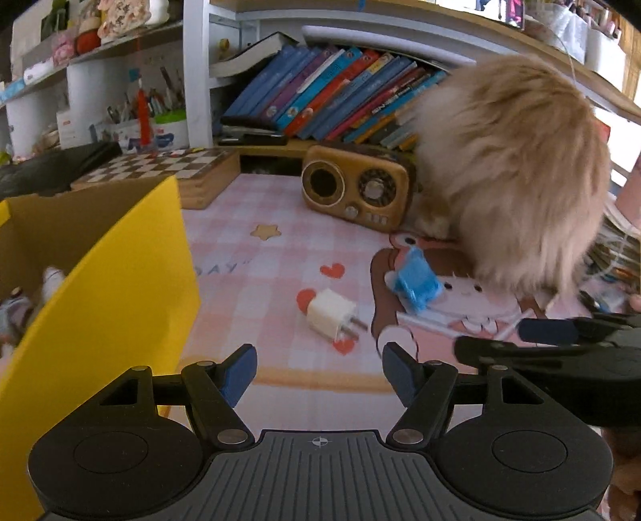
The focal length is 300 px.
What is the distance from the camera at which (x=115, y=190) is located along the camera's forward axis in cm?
18.0

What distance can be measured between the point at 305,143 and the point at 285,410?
0.467 metres

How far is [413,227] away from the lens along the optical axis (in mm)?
367

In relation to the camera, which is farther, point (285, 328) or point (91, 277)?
point (285, 328)

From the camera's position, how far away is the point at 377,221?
1.121 feet

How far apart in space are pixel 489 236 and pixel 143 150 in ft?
1.983

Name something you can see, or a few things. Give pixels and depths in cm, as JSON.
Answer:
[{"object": "yellow cardboard box", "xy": [119, 289], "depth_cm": 12.4}, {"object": "white plug adapter", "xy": [330, 313], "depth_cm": 21.8}, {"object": "golden-brown radio", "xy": [356, 188], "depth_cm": 33.4}, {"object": "pink checked table mat", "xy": [256, 280], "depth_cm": 27.3}]

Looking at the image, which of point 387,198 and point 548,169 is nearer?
point 548,169

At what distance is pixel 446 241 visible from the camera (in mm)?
350

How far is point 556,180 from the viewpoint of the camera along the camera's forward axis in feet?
0.682

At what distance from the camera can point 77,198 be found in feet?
0.631

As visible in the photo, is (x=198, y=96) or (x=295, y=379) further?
(x=198, y=96)

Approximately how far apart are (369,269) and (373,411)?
15.1 centimetres

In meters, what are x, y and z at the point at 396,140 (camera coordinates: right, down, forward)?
(0.139, -0.255, 0.509)

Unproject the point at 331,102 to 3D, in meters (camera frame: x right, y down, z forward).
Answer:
(0.017, -0.313, 0.475)

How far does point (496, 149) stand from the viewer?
0.228m

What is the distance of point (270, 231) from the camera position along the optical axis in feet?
1.120

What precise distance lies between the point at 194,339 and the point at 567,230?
1.200ft
